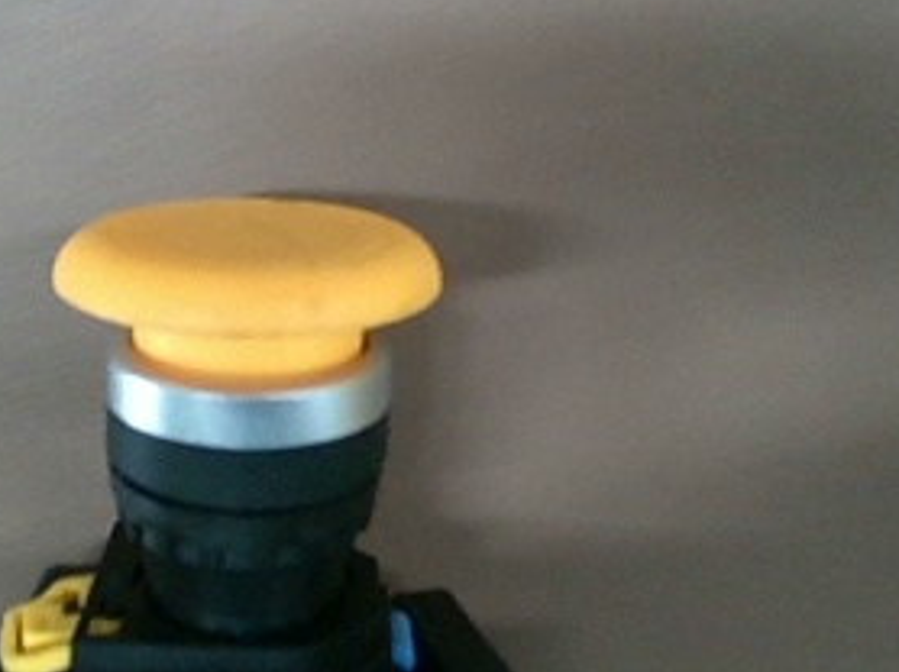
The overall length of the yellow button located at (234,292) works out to 3.9 cm.
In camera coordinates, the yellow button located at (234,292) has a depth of 12.3 cm.
